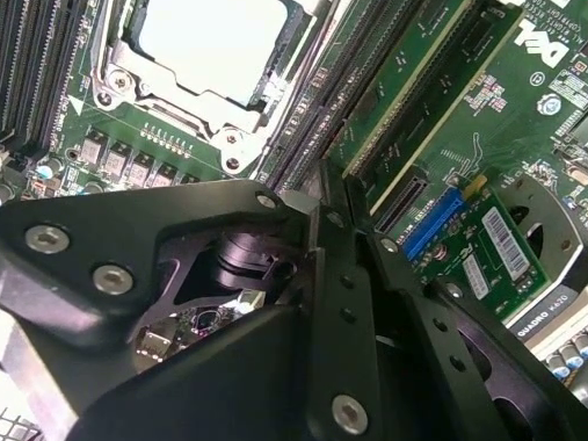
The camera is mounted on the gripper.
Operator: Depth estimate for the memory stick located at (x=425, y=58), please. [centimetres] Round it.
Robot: 14cm from the camera.
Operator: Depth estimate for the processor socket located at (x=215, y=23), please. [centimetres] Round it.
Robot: 16cm from the camera.
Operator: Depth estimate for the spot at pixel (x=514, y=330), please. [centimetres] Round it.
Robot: 14cm from the camera.
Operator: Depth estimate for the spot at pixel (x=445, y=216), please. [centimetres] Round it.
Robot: 19cm from the camera.
